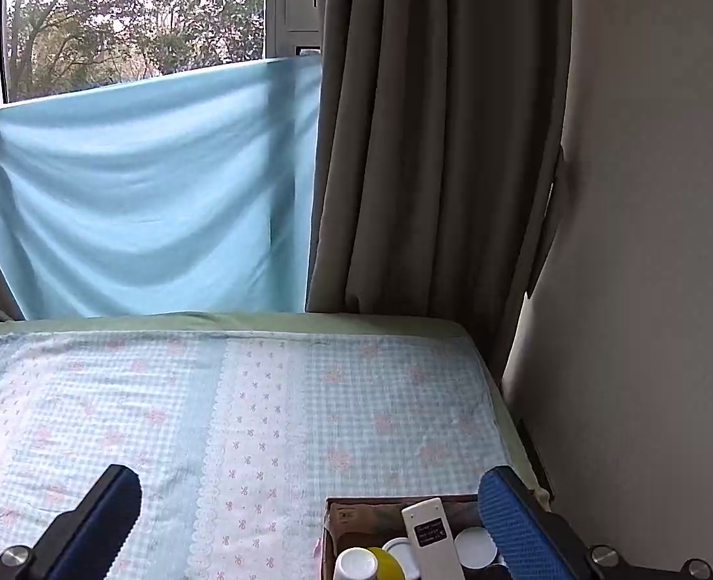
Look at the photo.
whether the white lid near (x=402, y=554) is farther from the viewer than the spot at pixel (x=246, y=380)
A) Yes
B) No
B

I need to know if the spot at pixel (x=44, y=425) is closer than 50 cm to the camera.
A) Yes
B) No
B

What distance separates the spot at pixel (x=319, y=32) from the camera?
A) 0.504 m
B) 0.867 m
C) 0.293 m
B

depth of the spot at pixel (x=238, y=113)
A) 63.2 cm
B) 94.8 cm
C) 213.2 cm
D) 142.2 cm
B

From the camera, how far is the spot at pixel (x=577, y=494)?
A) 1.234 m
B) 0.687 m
B

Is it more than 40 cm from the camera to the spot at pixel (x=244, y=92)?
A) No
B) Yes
B

